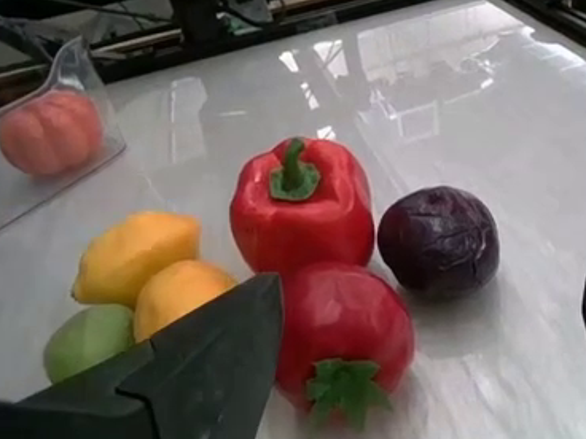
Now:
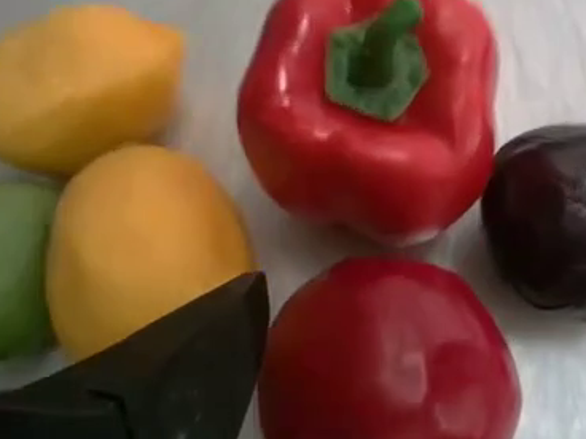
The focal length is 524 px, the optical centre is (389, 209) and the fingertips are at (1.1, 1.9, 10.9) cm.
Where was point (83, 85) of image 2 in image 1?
[146, 244]
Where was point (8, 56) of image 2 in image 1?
[105, 241]
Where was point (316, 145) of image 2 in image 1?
[269, 219]
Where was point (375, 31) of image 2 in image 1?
[287, 160]
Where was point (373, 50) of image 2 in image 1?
[287, 169]
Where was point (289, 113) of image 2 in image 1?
[254, 209]
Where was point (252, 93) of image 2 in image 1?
[235, 207]
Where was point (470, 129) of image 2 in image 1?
[348, 194]
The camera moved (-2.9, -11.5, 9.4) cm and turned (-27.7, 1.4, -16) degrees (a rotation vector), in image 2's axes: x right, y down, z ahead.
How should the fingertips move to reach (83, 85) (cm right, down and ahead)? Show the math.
Match in image 1: (146, 244)
Lens distortion: small
Without the rotation = (146, 244) rotated by (27.7, -1.4, 16) degrees = (137, -106)
Disparity in y = -106 − 85 = -191 px
Pixels from centre = -106 − 209 = -315 px
Depth = (focal length × move down − pixels from centre × move ahead) / disparity = (524 × (-11.5) − (-315) × 9.4) / (-191) = (-6026 − (-2961)) / (-191) = -3065 / (-191) = 16.0 cm
Right of the camera = (x − centre x) × depth / focal length = (83 − 389) × 16.0 / 524 = -9.3 cm
Down from the camera = (y − centre y) × depth / focal length = (85 − 209) × 16.0 / 524 = -3.8 cm
From the fingertips = (right, down, depth) − fingertips = (-9.3, -3.8, 16.0) − (1.1, 1.9, 10.9) = (-10.4, -5.7, 5.1) cm
Is that point where the fingertips would close? no
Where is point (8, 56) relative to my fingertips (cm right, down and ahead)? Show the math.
Match in image 1: (105, 241)
Lens distortion: small
Without the rotation = (105, 241) rotated by (27.7, -1.4, 16) degrees = (89, -124)
Disparity in y = -124 − 56 = -180 px
Pixels from centre = -124 − 209 = -333 px
Depth = (focal length × move down − pixels from centre × move ahead) / disparity = (524 × (-11.5) − (-333) × 9.4) / (-180) = (-6026 − (-3130.2)) / (-180) = -2895.8 / (-180) = 16.1 cm
Right of the camera ≈ -11.9 cm
Down from the camera ≈ -4.8 cm
From the fingertips = (right, down, depth) − fingertips = (-11.9, -4.8, 16.1) − (1.1, 1.9, 10.9) = (-13.0, -6.7, 5.2) cm
Is that point where the fingertips would close? no
